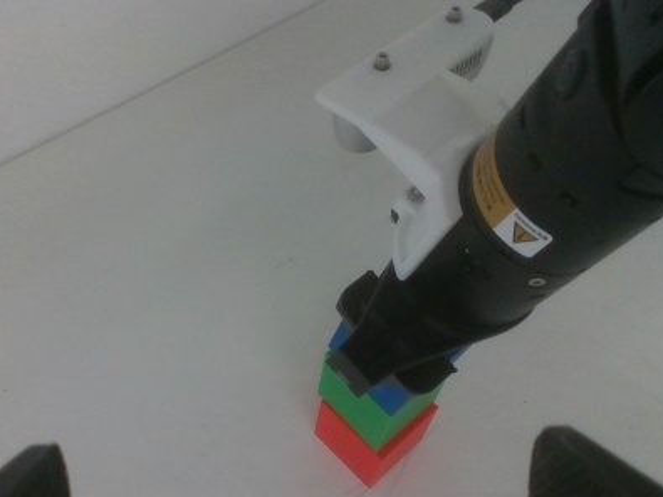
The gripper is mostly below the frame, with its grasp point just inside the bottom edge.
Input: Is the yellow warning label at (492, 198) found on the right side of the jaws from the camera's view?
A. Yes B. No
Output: A
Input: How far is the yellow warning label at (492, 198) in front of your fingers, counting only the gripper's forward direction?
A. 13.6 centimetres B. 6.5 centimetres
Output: A
